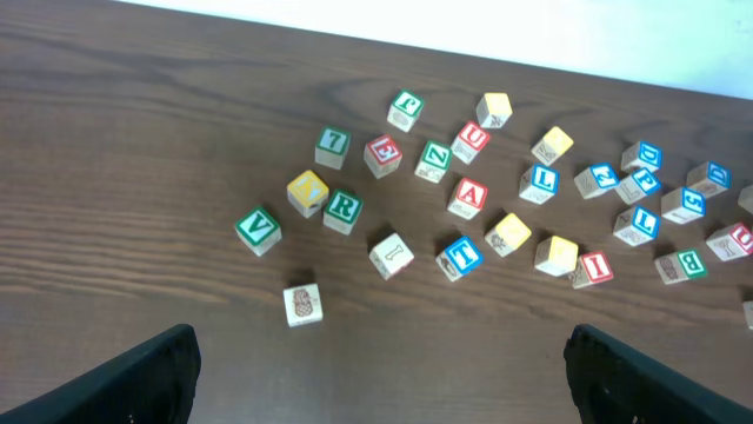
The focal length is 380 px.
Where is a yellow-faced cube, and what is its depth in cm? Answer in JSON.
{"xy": [307, 189], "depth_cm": 37.4}
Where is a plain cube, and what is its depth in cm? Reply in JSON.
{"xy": [304, 312], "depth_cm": 32.9}
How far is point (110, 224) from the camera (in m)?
0.359
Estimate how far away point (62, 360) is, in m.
0.311
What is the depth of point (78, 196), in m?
0.364
